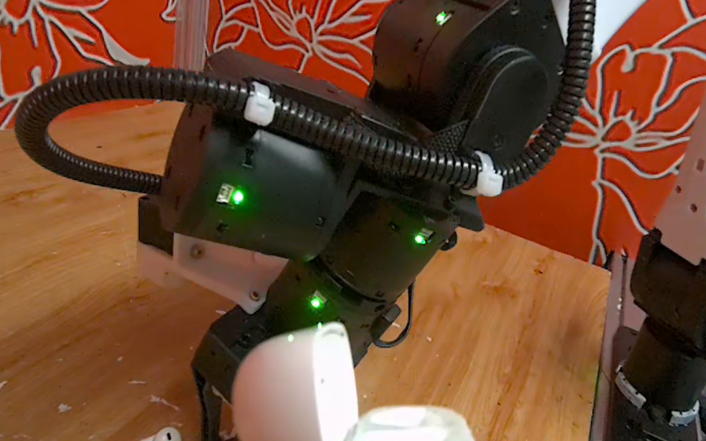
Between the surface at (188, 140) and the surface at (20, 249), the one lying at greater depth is the surface at (20, 249).
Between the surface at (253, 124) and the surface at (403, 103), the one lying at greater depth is the surface at (403, 103).
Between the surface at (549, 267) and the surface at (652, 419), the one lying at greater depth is the surface at (549, 267).
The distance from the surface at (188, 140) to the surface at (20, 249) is 35.9cm.
